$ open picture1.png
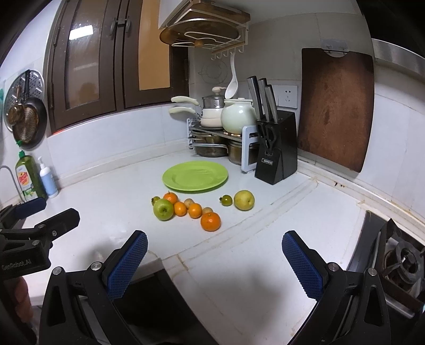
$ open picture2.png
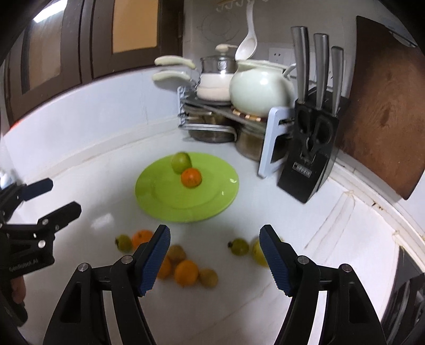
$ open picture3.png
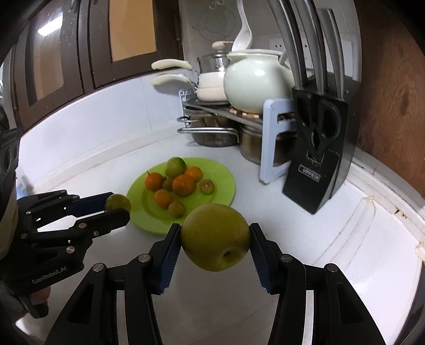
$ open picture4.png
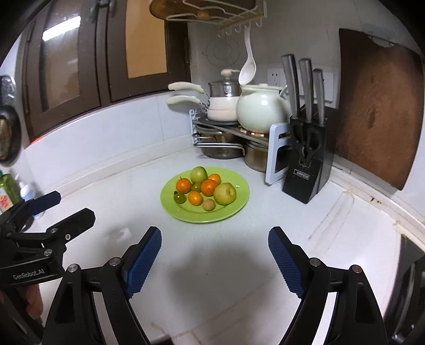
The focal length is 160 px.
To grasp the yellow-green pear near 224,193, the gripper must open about 0.052 meters.
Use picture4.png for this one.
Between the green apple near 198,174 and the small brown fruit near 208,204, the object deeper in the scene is the green apple.
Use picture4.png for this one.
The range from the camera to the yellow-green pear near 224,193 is 0.357 meters.
